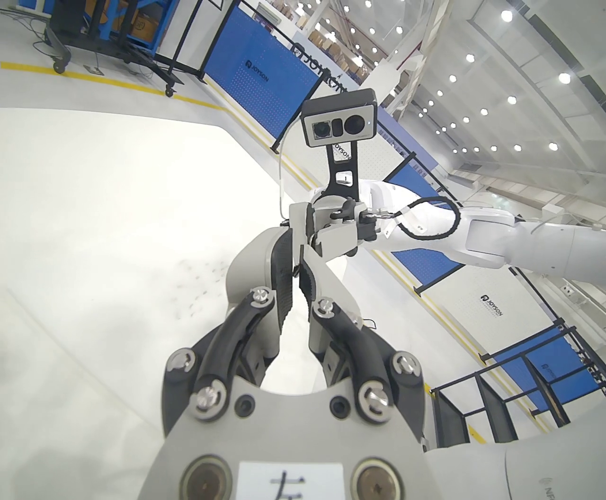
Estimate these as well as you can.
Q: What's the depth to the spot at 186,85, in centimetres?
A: 265 centimetres
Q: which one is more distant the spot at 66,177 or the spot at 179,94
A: The spot at 179,94
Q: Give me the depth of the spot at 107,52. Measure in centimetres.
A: 172 centimetres
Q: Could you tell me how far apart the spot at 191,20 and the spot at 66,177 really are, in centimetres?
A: 311 centimetres
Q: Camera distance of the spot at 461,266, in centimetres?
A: 316 centimetres
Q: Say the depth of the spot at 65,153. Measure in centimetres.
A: 30 centimetres
